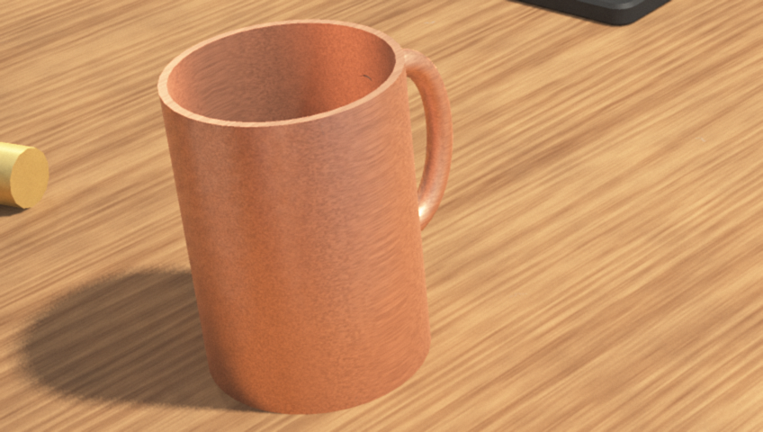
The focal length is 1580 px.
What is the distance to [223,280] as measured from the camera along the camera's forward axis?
52.7 centimetres

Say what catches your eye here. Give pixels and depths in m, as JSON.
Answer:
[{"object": "mug", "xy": [307, 208], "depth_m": 0.504}]

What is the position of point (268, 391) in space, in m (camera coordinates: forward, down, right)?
(0.543, 0.060, -0.039)

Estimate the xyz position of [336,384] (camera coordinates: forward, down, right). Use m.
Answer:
(0.540, 0.058, -0.015)

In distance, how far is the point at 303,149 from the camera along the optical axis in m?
0.494

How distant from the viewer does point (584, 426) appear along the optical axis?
525 millimetres

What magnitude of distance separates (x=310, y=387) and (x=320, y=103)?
0.343 ft

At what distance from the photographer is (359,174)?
506 mm

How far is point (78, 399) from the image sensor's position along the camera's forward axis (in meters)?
0.565

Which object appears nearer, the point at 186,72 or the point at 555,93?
the point at 186,72

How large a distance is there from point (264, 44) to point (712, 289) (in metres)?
0.189

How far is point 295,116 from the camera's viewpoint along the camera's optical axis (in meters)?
0.576

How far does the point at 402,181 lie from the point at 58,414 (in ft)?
0.492

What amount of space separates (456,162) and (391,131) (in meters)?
0.182

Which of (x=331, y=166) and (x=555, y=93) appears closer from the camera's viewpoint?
(x=331, y=166)

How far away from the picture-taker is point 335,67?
56.2cm

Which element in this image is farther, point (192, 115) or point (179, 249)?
point (179, 249)

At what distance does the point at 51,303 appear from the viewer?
62.3 cm
